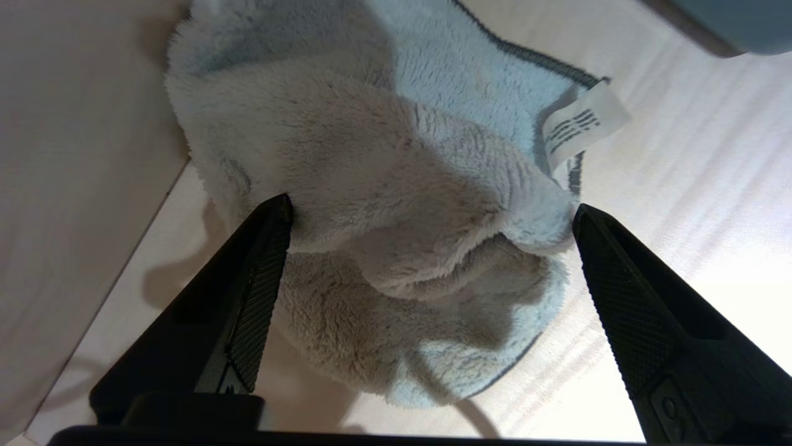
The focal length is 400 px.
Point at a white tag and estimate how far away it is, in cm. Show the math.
Pixel: (579, 123)
Edge pixels: (543, 147), (615, 93)
Size in the image = sqrt((615 - 543)**2 + (147 - 93)**2) = 90 px
True size ~ 3.3 cm
Depth = focal length * true size / size in the image = 400 * 3.3 / 90 = 14.7 cm
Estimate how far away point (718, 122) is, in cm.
15.6
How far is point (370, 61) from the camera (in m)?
0.14
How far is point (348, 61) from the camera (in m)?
0.14
